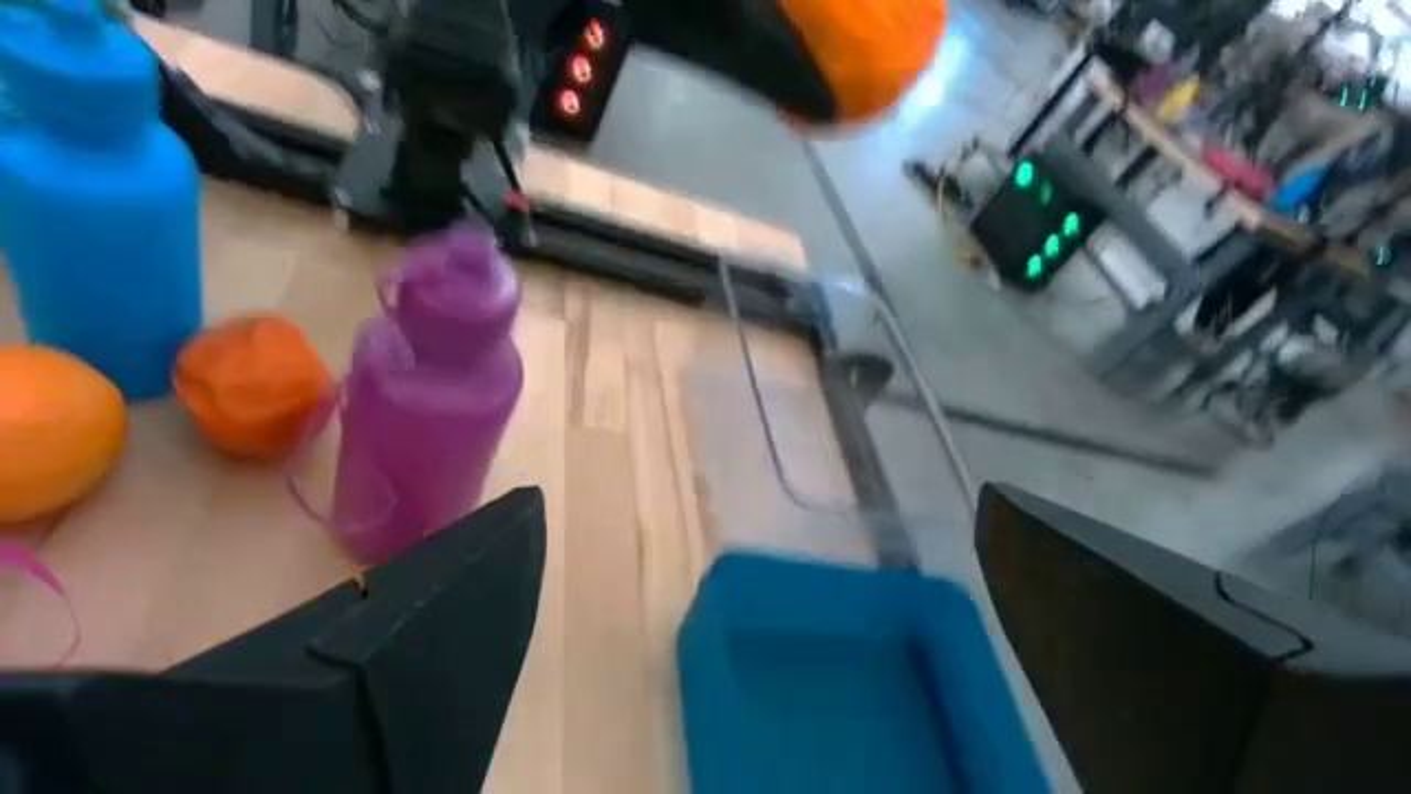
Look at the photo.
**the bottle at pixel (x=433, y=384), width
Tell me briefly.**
6.6 centimetres

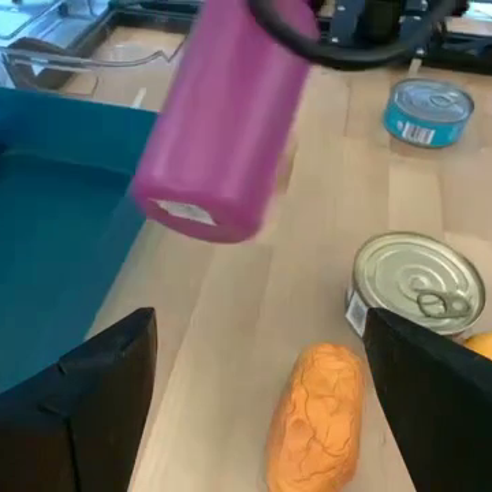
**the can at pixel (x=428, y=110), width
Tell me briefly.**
8.2 centimetres

